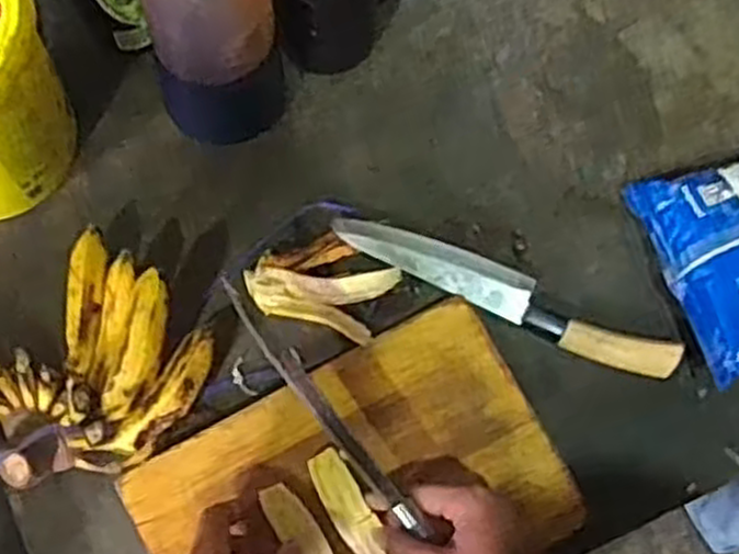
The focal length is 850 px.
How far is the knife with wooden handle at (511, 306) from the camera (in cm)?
66.6
